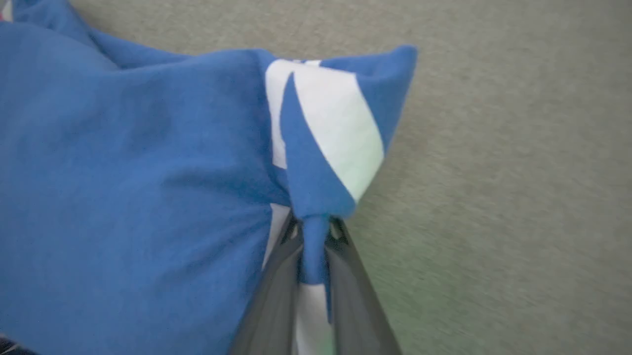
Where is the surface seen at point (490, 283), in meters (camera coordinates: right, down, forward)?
(0.072, 0.043, 0.097)

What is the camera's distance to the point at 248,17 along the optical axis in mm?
121

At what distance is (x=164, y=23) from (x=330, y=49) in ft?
0.30

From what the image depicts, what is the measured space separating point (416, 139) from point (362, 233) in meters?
0.05

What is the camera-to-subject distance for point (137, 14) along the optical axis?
0.13 meters

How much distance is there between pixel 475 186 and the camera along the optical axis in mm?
101

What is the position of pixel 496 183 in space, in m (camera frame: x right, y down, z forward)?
(0.076, 0.003, 0.100)

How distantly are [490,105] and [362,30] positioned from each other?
67 millimetres

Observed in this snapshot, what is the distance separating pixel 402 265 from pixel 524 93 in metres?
0.09

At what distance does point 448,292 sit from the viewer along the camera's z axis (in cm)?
9.8

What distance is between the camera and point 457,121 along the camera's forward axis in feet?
0.34

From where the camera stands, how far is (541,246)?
3.76 inches

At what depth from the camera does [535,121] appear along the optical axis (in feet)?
0.33

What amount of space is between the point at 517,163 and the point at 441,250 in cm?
4.9

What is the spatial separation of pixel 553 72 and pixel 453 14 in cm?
5.2

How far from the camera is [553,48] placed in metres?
0.10

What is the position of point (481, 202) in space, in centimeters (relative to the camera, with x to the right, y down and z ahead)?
(7.0, 1.1, 10.0)

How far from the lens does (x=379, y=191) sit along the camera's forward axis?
10.5 centimetres
